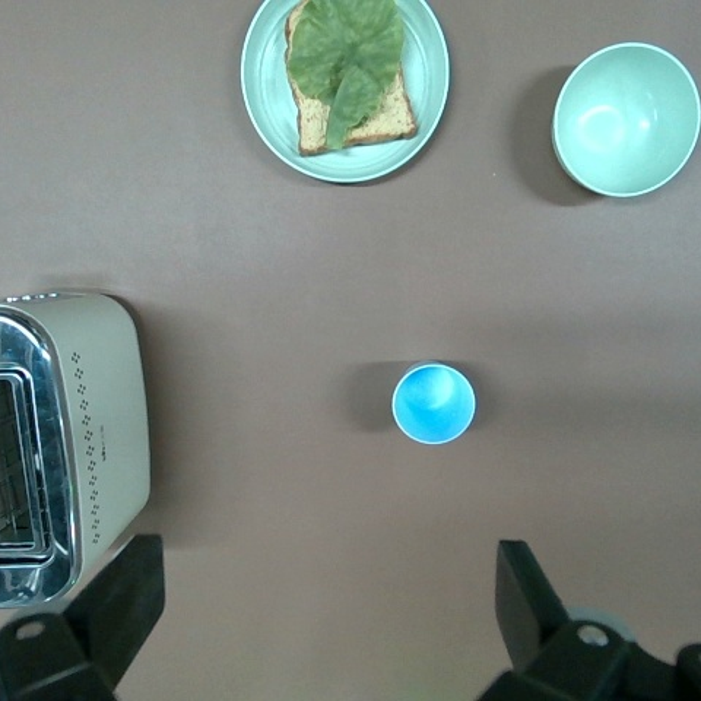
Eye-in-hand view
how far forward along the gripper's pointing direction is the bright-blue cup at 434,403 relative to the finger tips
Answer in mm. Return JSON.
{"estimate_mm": 436}
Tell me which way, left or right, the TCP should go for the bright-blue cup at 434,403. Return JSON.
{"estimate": "right"}
